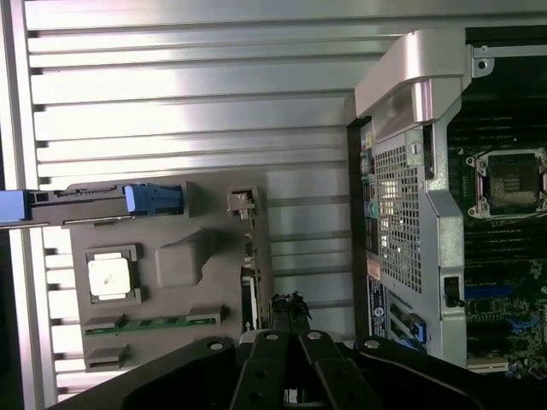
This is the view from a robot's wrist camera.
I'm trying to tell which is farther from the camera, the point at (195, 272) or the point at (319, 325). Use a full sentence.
Of the point at (195, 272) and the point at (319, 325), the one farther from the camera is the point at (319, 325).
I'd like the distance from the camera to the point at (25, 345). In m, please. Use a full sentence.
The depth of the point at (25, 345) is 0.375 meters.
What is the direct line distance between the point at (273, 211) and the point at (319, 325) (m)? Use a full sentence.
The segment joining the point at (273, 211) and the point at (319, 325) has a length of 0.140 meters.
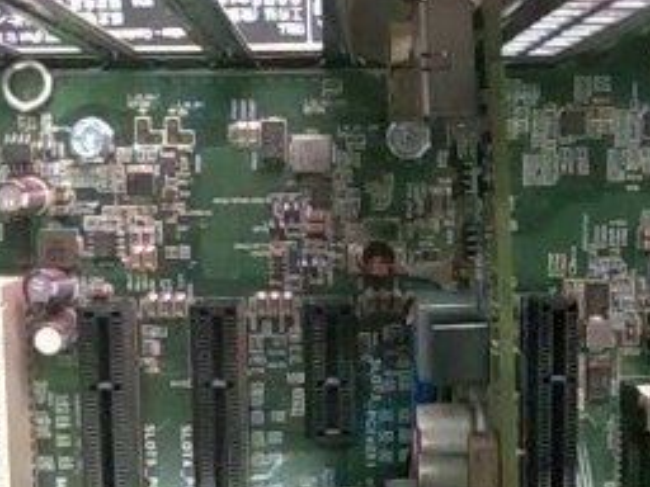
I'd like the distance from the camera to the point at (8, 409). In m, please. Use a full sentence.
The depth of the point at (8, 409) is 0.178 meters.
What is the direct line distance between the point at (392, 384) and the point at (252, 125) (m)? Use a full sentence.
The segment joining the point at (392, 384) and the point at (252, 125) has a length of 0.055 meters.
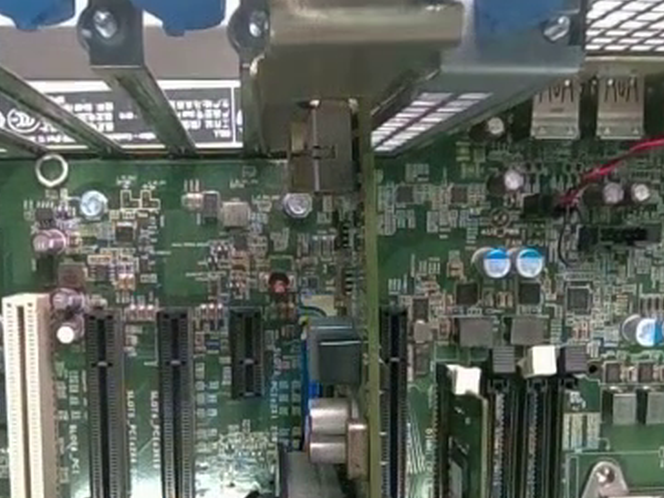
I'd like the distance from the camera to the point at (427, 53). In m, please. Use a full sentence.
The depth of the point at (427, 53) is 0.098 meters.
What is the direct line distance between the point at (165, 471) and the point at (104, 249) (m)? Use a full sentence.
The segment joining the point at (165, 471) and the point at (104, 249) has a length of 0.067 meters.
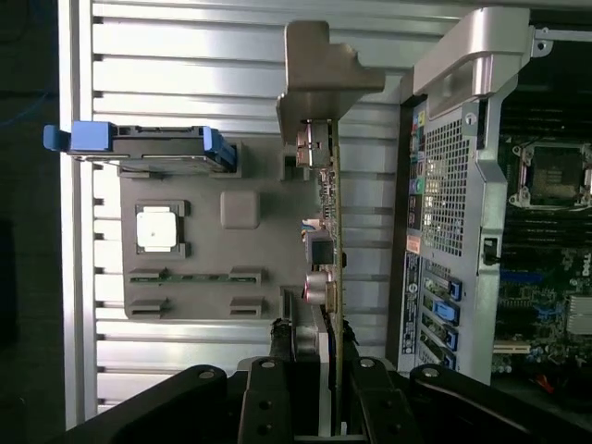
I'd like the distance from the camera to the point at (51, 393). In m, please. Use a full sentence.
The depth of the point at (51, 393) is 1.327 meters.
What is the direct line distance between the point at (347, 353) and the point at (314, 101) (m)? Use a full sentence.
The segment joining the point at (347, 353) and the point at (314, 101) has a length of 0.082 meters.
